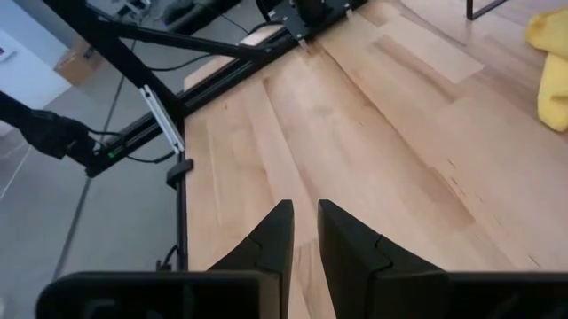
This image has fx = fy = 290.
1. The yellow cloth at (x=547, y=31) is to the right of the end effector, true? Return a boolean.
True
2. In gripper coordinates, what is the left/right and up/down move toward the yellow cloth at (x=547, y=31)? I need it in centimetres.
It's 29.2 centimetres right and 8.0 centimetres up in the gripper's frame.
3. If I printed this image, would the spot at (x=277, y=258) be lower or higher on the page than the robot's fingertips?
In the image, the spot at (x=277, y=258) appears lower than the robot's fingertips.
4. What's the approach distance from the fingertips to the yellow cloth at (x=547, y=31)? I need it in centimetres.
Estimated 26.8 centimetres.
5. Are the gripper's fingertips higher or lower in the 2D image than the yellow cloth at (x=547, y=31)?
In the 2D image, the gripper's fingertips appear lower than the yellow cloth at (x=547, y=31).
